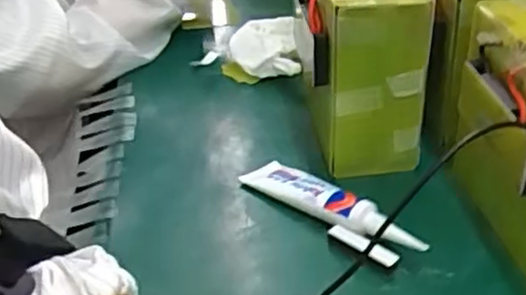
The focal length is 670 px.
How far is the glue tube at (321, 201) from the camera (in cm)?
48.2
